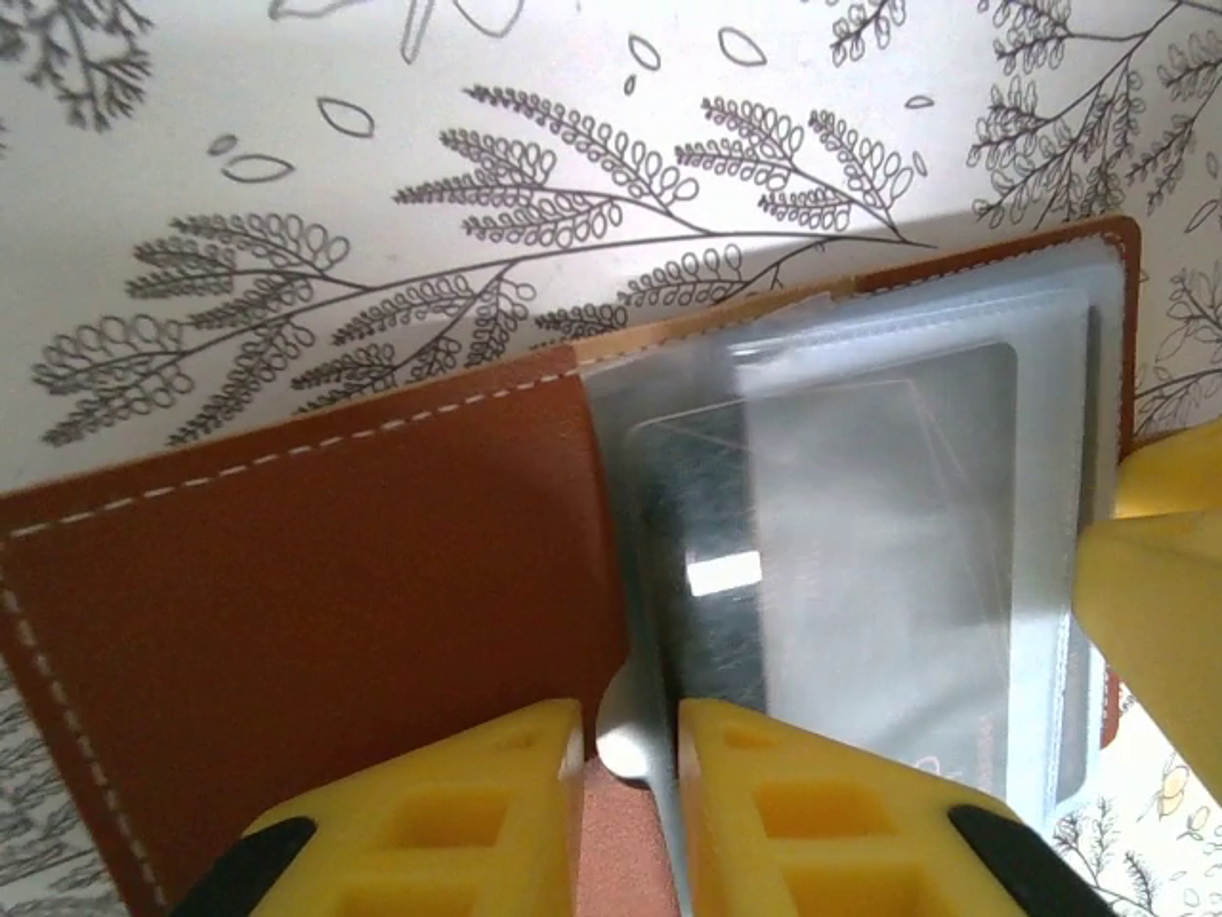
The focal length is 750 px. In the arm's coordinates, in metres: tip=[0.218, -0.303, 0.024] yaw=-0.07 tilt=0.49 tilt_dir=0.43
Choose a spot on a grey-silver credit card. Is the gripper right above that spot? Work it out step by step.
Grey-silver credit card: at (707, 575)
Spot straight below the gripper: (628, 727)
Gap right in the picture ~ 0.011 m
Gap up in the picture ~ 0.020 m
Picture right, in the arm's axes = (cos(yaw), sin(yaw)) = (cos(-0.07), sin(-0.07)) = (0.998, -0.070)
Picture up, in the arm's axes = (-sin(yaw), cos(yaw)) = (0.070, 0.998)
Move = gap right * picture right + gap up * picture up = 0.011 * (0.998, -0.070) + 0.020 * (0.070, 0.998) = (0.012, 0.019) m
Target = tip + move = (0.218, -0.303) + (0.012, 0.019) = (0.230, -0.284) m
Length of the move = sqrt(0.012**2 + 0.019**2) = 0.022 m
Lined up (within 0.02 m)? 0.022 >= 0.02, so no
